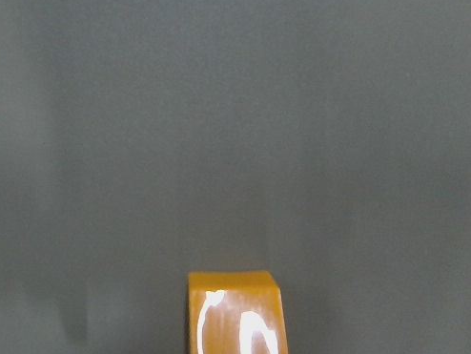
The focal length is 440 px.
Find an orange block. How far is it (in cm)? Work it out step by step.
Location: (236, 322)
Edges: (189, 322), (283, 320)
Size in pixels = sqrt((283 - 189)**2 + (322 - 320)**2) = 94 px
Actual size ~ 3.0 cm
Distance from the camera = focal length * actual size / size in pixels = 440 * 3.0 / 94 = 14.0 cm
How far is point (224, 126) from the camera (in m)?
0.168
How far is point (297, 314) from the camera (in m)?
0.169
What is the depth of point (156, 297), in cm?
16.9
